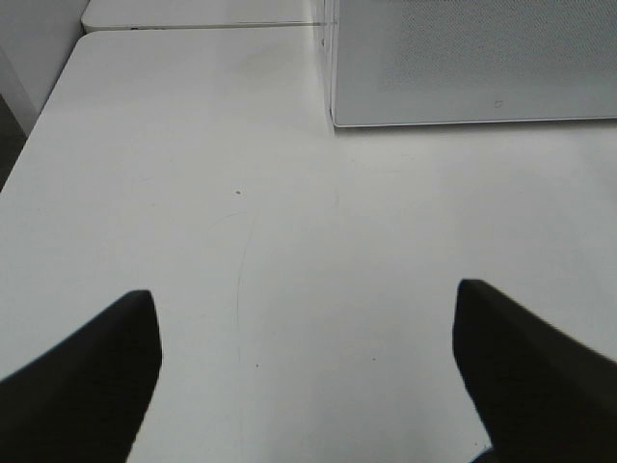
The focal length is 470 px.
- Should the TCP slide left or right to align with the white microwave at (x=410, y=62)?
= right
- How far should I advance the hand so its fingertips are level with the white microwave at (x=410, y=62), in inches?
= 15.2
